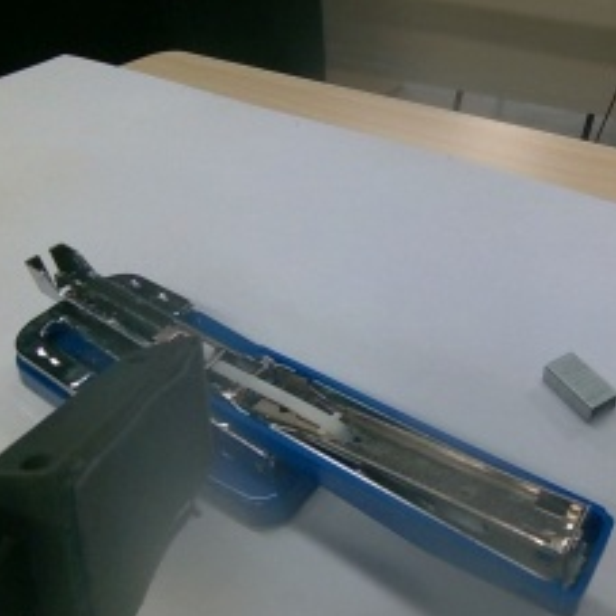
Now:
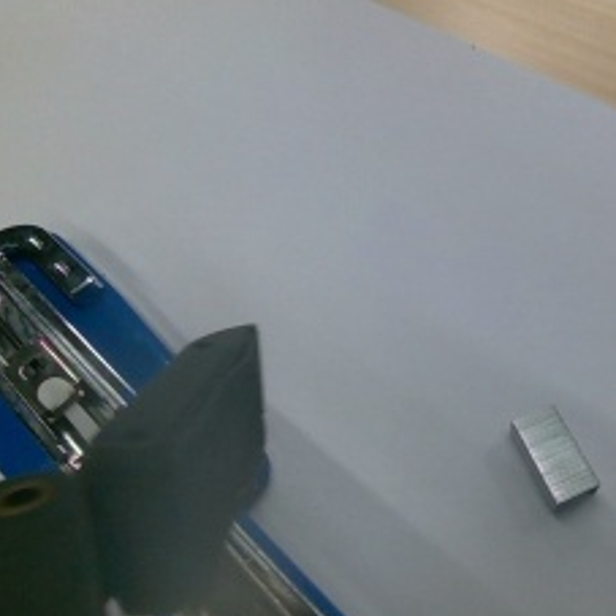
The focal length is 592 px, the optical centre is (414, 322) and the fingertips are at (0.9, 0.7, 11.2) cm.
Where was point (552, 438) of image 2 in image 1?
[577, 371]
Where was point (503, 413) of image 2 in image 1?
[534, 365]
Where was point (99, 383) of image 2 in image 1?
[232, 349]
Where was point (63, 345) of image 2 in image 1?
[195, 330]
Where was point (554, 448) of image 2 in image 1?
[580, 377]
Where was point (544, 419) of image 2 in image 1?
[568, 361]
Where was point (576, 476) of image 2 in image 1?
[600, 391]
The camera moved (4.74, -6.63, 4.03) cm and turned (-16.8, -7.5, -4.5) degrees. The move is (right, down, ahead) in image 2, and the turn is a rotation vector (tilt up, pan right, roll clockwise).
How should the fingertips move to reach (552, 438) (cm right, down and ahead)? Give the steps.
In image 1: (577, 371)
Lens distortion: small
Without the rotation = (577, 371) rotated by (16.8, 7.5, 4.5) degrees = (670, 210)
Disparity in y = 210 - 438 = -228 px
Pixels from centre = 210 - 322 = -112 px
Depth = (focal length * move down - pixels from centre * move ahead) / disparity = (592 * (-6.63) - (-112) * 4.03) / (-228) = (-3924.96 - (-451.36)) / (-228) = -3473.6 / (-228) = 15.2 cm
Right of the camera = (x - centre x) * depth / focal length = (552 - 414) * 15.2 / 592 = 3.5 cm
Down from the camera = (y - centre y) * depth / focal length = (438 - 322) * 15.2 / 592 = 3.0 cm
Offset = (right, down, depth) - fingertips = (3.5, 3.0, 15.2) - (0.9, 0.7, 11.2) = (2.6, 2.3, 4.0) cm
Between the fingers? no
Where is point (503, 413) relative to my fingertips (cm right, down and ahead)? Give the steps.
In image 1: (534, 365)
Lens distortion: small
Without the rotation = (534, 365) rotated by (16.8, 7.5, 4.5) degrees = (624, 201)
Disparity in y = 201 - 413 = -212 px
Pixels from centre = 201 - 322 = -121 px
Depth = (focal length * move down - pixels from centre * move ahead) / disparity = (592 * (-6.63) - (-121) * 4.03) / (-212) = (-3924.96 - (-487.63)) / (-212) = -3437.33 / (-212) = 16.2 cm
Right of the camera = (x - centre x) * depth / focal length = (503 - 414) * 16.2 / 592 = 2.4 cm
Down from the camera = (y - centre y) * depth / focal length = (413 - 322) * 16.2 / 592 = 2.5 cm
Offset = (right, down, depth) - fingertips = (2.4, 2.5, 16.2) - (0.9, 0.7, 11.2) = (1.5, 1.8, 5.0) cm
Between the fingers? no
